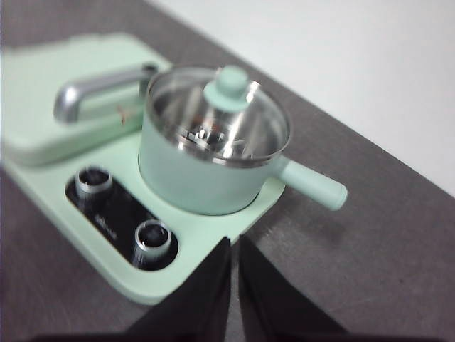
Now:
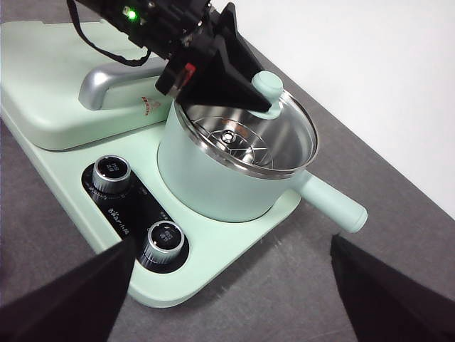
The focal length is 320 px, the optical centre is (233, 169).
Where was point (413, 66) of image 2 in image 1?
[381, 45]
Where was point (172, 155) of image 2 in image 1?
[151, 157]
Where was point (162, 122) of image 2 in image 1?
[139, 128]
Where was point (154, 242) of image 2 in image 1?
[142, 242]
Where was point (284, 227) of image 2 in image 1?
[273, 215]
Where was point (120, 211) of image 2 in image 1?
[106, 216]
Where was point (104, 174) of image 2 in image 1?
[86, 184]
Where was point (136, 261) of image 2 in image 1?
[127, 263]
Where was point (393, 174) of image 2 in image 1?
[377, 152]
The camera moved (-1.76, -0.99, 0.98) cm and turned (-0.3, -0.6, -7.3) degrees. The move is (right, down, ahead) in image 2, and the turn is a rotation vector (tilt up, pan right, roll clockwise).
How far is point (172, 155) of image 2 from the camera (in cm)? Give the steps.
In image 1: (151, 157)
Lens distortion: small
Corrected for the turn = (151, 157) rotated by (0.3, 0.6, 7.3) degrees = (157, 145)
Parallax in x = 157 − 172 = -15 px
Pixels from centre = 157 − 233 = -76 px
Depth = (focal length × move right − pixels from centre × move ahead) / parallax = (320 × (-1.76) − (-76) × 0.98) / (-15) = (-563.2 − (-74.48)) / (-15) = -488.72 / (-15) = 32.6 cm
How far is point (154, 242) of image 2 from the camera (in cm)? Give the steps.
In image 1: (142, 242)
Lens distortion: small
Corrected for the turn = (142, 242) rotated by (0.3, 0.6, 7.3) degrees = (137, 228)
Parallax in x = 137 − 154 = -17 px
Pixels from centre = 137 − 233 = -96 px
Depth = (focal length × move right − pixels from centre × move ahead) / parallax = (320 × (-1.76) − (-96) × 0.98) / (-17) = (-563.2 − (-94.08)) / (-17) = -469.12 / (-17) = 27.6 cm
